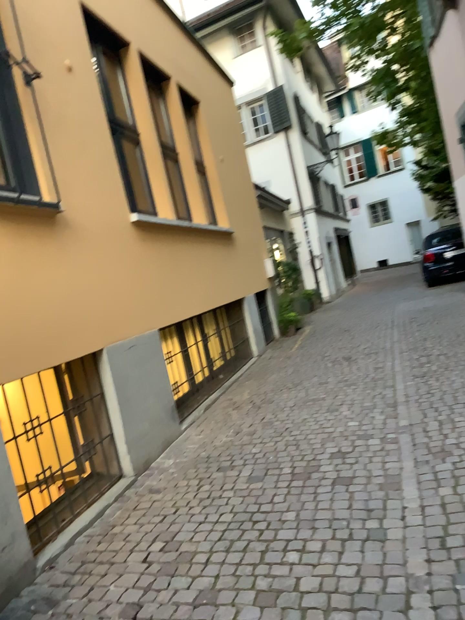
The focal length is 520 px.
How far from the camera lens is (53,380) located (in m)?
3.68

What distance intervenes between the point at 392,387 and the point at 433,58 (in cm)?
341

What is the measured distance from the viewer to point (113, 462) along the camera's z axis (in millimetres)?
3967

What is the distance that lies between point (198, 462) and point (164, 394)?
3.22 feet

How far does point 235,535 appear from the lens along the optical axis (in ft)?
9.12

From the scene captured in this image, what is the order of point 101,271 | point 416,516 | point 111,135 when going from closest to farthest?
point 416,516, point 101,271, point 111,135

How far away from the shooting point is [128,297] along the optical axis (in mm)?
4512

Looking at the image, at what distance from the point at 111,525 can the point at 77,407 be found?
3.08 feet

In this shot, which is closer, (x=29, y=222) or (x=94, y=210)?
(x=29, y=222)

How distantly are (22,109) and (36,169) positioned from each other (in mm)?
414

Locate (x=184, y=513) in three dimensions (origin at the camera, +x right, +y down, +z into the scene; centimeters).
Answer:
(-29, 129, 318)

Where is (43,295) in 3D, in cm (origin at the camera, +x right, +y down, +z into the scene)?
(-122, -5, 337)

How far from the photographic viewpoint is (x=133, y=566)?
268 centimetres

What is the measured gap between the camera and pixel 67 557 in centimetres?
292

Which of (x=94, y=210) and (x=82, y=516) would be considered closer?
(x=82, y=516)

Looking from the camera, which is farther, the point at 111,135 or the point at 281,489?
the point at 111,135

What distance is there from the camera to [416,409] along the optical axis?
417cm

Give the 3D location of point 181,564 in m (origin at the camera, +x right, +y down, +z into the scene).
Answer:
(-0.25, 1.31, 2.60)

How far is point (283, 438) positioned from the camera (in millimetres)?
4180

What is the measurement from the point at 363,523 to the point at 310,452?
1.11m

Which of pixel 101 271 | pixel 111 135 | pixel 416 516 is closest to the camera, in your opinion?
pixel 416 516

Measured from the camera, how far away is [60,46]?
4254mm

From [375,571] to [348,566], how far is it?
0.12 metres
